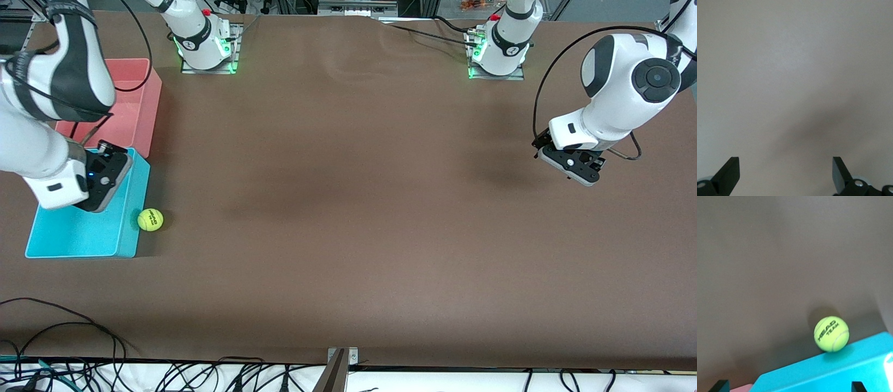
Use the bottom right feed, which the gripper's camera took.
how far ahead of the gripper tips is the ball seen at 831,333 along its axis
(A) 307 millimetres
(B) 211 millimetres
(B)
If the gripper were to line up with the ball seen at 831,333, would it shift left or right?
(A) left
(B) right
(B)
